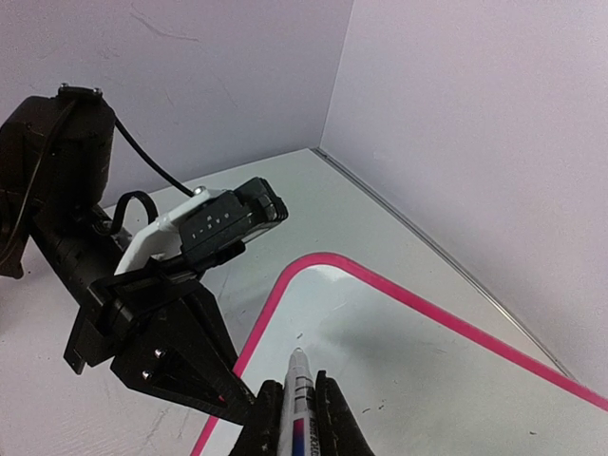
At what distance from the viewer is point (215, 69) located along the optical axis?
0.486 m

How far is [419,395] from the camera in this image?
136 mm

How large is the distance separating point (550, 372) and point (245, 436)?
14.8 cm

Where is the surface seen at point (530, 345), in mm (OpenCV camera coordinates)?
(388, 194, 426)

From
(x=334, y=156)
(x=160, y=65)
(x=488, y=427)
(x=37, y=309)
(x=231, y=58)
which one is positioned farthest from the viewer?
(x=334, y=156)

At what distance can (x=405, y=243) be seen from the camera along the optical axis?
55.3cm

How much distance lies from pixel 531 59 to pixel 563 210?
0.740 ft

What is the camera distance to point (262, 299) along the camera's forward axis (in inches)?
16.62

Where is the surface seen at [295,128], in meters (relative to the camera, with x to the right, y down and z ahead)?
(-0.003, -0.218, 0.693)

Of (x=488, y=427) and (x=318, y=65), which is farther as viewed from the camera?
(x=318, y=65)

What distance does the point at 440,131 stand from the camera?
20.22 inches

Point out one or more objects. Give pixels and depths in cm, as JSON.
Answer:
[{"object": "white marker", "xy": [298, 385], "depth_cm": 8.8}]

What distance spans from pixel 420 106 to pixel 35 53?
0.608 m

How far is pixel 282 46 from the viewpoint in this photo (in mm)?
532

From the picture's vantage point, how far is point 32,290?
0.346 metres

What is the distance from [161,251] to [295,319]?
0.261 ft

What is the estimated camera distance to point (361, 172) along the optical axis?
2.309ft

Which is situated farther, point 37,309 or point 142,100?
point 142,100
